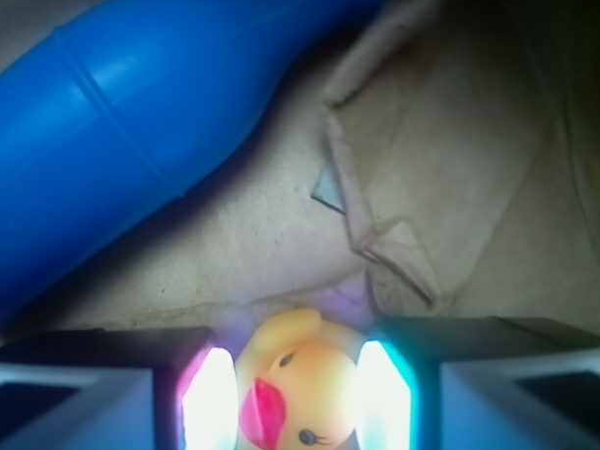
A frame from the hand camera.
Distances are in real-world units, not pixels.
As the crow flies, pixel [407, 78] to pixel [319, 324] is 5.6 centimetres.
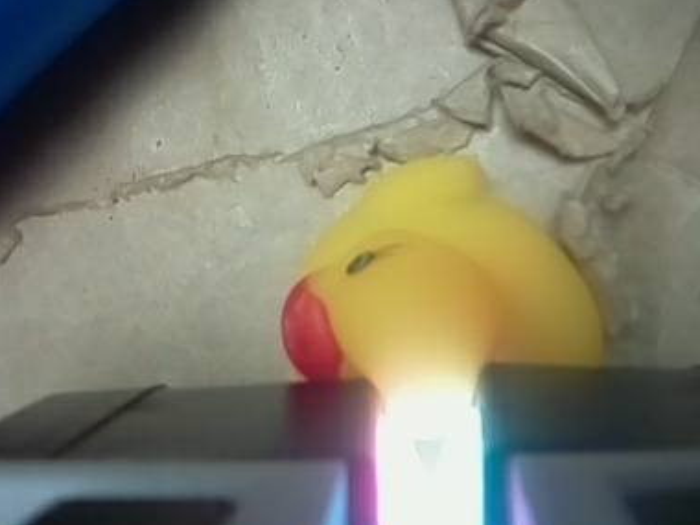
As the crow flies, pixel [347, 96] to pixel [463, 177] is 1.8 centimetres.
